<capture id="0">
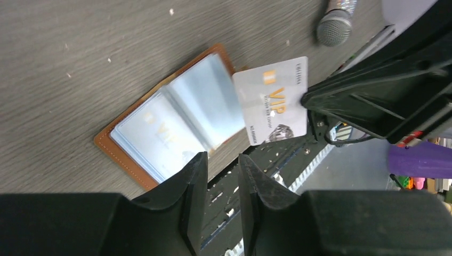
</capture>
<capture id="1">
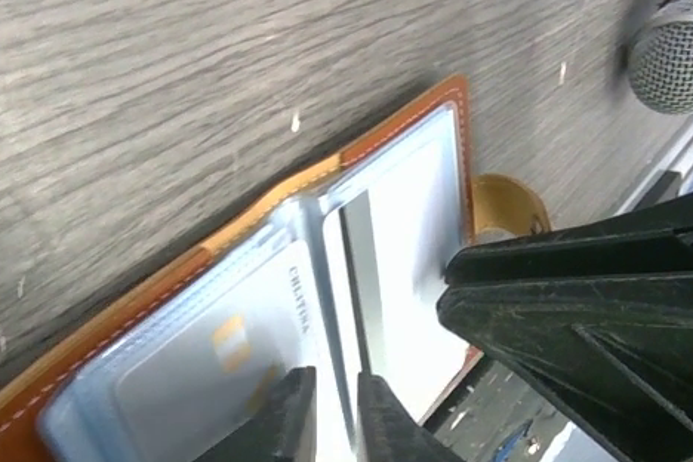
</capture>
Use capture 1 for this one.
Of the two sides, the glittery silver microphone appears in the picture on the right.
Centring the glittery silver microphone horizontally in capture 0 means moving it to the left.
